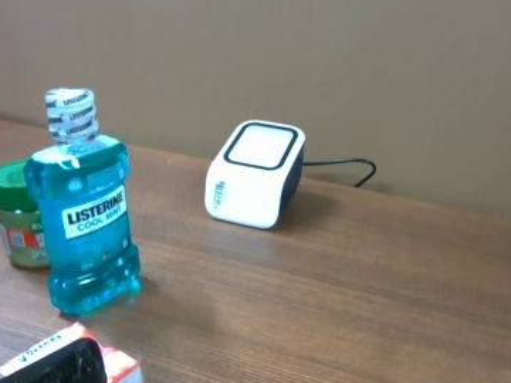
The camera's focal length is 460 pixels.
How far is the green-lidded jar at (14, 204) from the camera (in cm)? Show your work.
Physical span ≈ 9.3 cm
Edge pixels: (5, 165), (30, 267)
Span in the image = sqrt((30 - 5)^2 + (267 - 165)^2) = 105 px
Distance = focal length * physical span / span in the image = 460 * 9.3 / 105 = 40.7 cm
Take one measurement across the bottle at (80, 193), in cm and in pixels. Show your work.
Physical span ≈ 17.4 cm
Edge pixels: (65, 88), (97, 309)
Span in the image = sqrt((97 - 65)^2 + (309 - 88)^2) = 223 px
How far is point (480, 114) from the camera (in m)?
0.592
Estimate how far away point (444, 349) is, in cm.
37.3
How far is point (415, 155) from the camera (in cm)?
63.5
